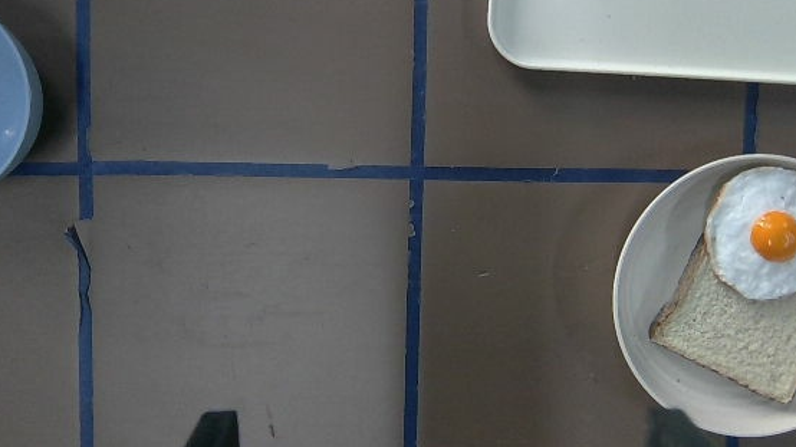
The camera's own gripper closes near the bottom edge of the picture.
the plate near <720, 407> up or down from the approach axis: down
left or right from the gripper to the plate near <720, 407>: right
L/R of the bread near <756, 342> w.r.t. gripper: right
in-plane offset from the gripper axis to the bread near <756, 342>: right by 25 cm / down by 9 cm
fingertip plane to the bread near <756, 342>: 30 cm
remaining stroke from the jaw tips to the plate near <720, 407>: 30 cm
